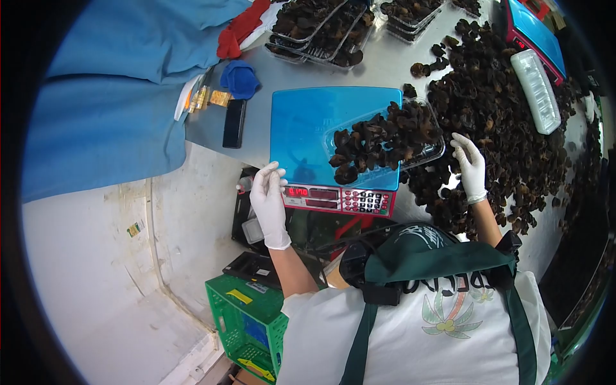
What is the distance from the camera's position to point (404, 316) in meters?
0.175

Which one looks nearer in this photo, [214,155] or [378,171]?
[378,171]

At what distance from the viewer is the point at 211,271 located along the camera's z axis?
1.160 m

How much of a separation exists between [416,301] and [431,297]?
0.020 m

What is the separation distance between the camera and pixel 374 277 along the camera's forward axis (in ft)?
0.691

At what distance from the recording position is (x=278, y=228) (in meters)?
0.325

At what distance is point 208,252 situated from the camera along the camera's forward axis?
3.844ft

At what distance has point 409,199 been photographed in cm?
48.8

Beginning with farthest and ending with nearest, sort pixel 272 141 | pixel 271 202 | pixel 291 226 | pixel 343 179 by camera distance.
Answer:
pixel 291 226
pixel 272 141
pixel 343 179
pixel 271 202

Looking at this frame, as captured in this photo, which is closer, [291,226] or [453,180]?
[453,180]

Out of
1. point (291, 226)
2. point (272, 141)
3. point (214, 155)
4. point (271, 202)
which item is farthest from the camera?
point (291, 226)

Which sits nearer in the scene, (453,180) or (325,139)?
(325,139)

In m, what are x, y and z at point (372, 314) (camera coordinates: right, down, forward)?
(0.055, 0.131, 0.183)

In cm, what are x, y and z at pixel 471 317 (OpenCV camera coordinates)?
(16.7, 13.7, 14.0)

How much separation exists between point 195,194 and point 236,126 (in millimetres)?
598

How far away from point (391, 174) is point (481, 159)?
0.648 feet

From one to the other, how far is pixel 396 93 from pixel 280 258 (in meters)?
0.401

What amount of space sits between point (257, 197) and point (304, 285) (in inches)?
7.38

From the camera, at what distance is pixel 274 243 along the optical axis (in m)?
0.324

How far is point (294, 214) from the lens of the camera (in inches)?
58.63

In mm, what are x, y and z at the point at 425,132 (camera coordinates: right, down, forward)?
(199, -121, 328)

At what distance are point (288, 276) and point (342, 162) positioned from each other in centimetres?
24.0

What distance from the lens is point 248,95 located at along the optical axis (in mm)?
529
